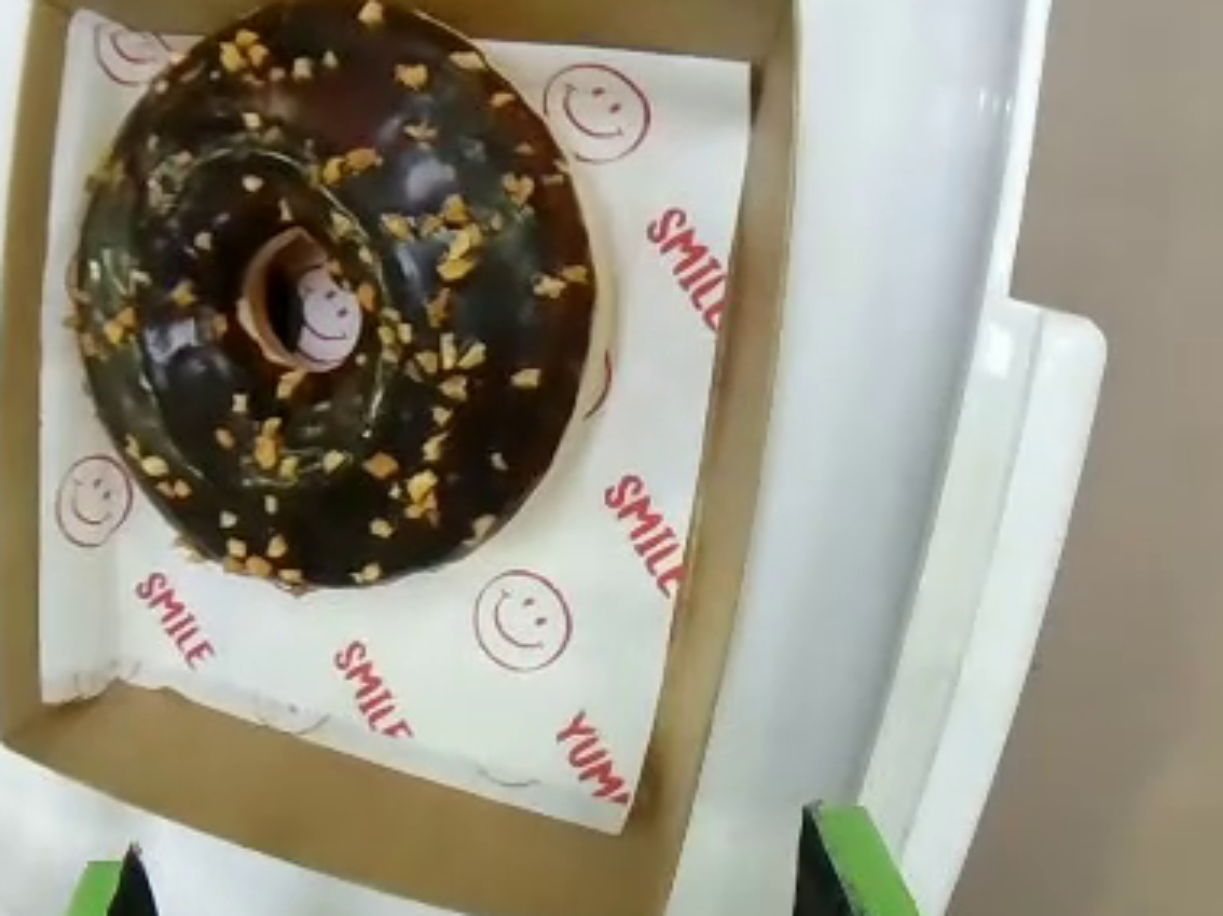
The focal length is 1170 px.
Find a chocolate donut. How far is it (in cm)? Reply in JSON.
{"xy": [431, 276], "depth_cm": 15.7}
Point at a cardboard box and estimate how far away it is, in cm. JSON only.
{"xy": [266, 791], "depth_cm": 20.9}
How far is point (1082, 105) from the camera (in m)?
0.16
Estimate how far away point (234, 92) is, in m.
0.17
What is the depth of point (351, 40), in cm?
16.1
